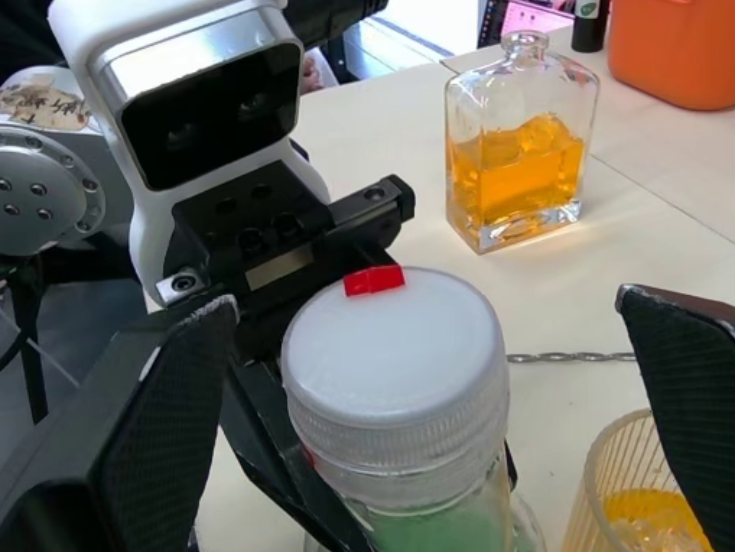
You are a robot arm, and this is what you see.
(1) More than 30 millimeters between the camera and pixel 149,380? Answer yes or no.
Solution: yes
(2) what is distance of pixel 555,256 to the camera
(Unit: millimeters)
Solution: 412
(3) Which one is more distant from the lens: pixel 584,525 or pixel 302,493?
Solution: pixel 584,525
